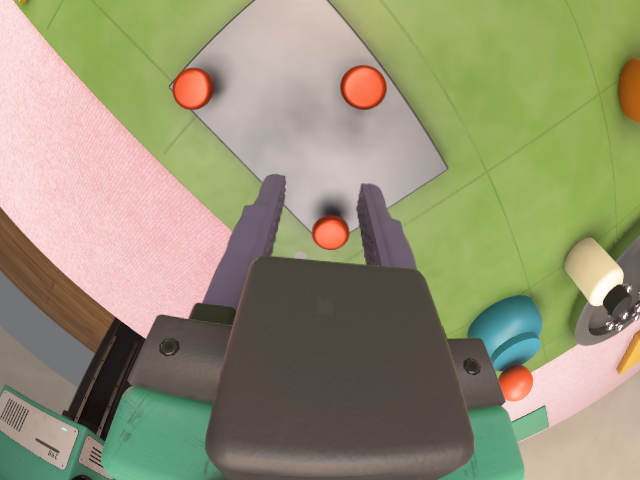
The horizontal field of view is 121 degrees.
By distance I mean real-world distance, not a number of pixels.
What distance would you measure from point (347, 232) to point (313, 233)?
0.025m

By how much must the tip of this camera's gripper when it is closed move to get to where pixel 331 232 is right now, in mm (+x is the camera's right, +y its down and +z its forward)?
(7, 21, 51)

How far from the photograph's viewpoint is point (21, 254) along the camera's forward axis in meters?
1.308

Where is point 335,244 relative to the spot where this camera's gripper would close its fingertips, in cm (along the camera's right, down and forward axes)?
(1.0, 3.0, 5.7)

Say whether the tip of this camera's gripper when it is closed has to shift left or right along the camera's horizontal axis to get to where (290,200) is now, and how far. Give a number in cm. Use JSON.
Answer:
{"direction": "left", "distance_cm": 2.4}

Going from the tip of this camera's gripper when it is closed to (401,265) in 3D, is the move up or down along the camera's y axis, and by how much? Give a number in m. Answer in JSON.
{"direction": "down", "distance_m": 0.036}

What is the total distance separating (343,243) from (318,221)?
0.025 m

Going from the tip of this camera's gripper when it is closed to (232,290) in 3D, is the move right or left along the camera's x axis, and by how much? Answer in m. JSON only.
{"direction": "left", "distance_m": 0.027}

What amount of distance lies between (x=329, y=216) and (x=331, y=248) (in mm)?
25

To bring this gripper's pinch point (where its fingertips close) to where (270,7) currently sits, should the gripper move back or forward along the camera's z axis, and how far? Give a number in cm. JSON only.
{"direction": "back", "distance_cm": 1.9}

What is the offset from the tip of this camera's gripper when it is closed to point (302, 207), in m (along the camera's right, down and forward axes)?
(-0.015, 0.002, 0.064)

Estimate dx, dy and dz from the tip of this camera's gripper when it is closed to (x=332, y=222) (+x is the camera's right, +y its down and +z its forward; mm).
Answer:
(8, 14, 46)

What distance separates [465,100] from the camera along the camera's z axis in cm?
19.1

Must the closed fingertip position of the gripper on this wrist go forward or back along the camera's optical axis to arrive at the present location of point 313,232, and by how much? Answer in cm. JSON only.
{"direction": "forward", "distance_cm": 5.2}

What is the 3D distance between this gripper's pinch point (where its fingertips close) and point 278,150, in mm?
61

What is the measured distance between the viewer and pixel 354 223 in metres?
0.238

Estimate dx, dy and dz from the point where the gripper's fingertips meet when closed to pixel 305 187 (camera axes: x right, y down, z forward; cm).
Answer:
(-1.2, -1.2, 5.5)

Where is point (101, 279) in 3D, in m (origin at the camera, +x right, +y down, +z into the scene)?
(-0.278, 0.050, 0.312)

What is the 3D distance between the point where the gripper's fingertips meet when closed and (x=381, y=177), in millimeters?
69

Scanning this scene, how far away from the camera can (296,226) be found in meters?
0.257
